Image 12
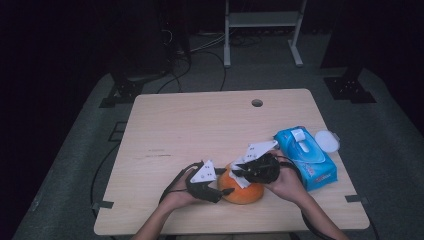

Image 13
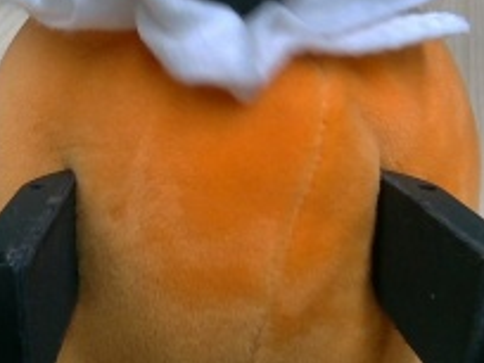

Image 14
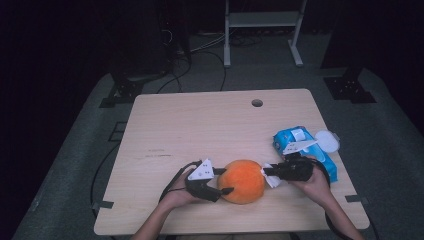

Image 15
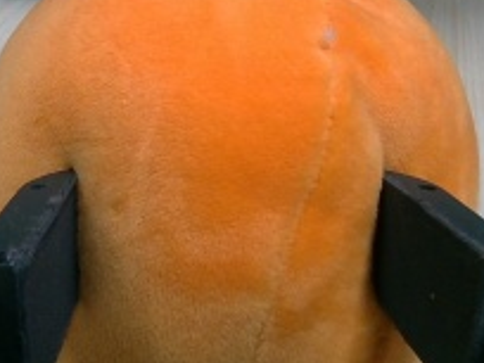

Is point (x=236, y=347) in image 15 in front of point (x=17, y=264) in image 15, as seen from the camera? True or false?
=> False
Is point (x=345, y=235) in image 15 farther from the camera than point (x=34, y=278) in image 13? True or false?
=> True
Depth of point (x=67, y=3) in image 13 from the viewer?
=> About 78 millimetres
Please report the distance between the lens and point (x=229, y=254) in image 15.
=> About 79 millimetres
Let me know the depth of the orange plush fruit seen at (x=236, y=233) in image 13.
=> About 78 millimetres
